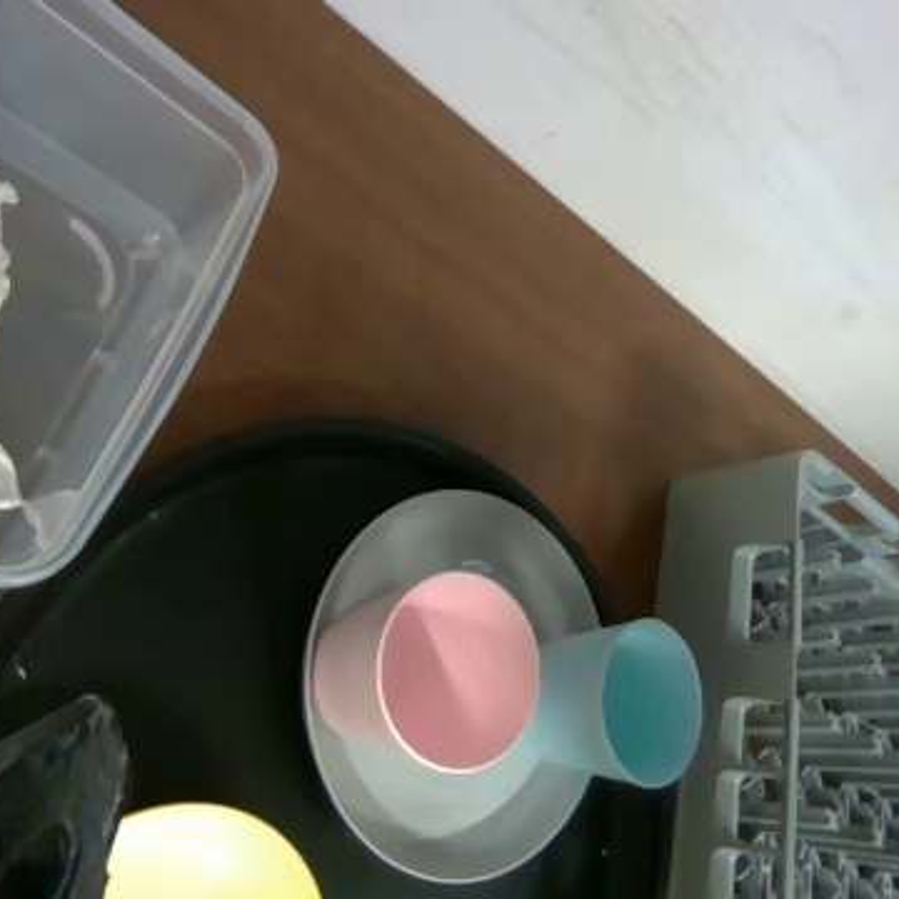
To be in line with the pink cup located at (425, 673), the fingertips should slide 3.9 centimeters left.
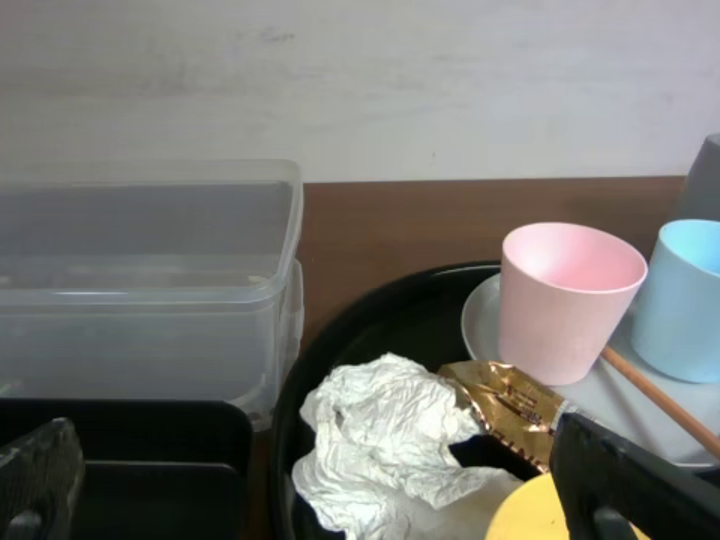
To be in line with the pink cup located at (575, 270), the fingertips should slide 16.2 centimeters right.
